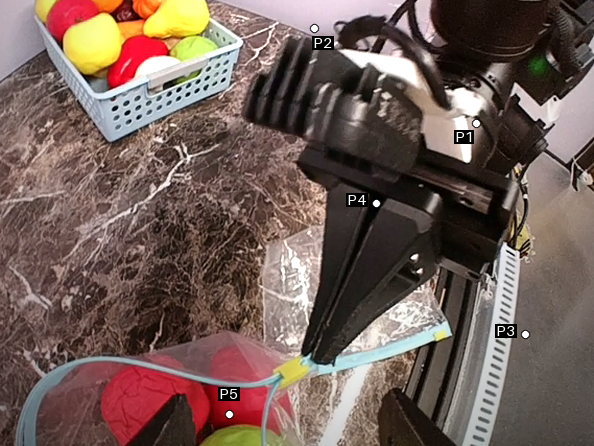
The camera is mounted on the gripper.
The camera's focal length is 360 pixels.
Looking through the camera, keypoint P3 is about 38.5 centimetres away.
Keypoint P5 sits 23.2 centimetres from the camera.
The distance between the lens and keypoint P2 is 68.1 centimetres.
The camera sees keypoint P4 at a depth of 14.7 centimetres.
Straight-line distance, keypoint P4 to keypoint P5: 18.8 centimetres.
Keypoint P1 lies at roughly 14.3 centimetres from the camera.
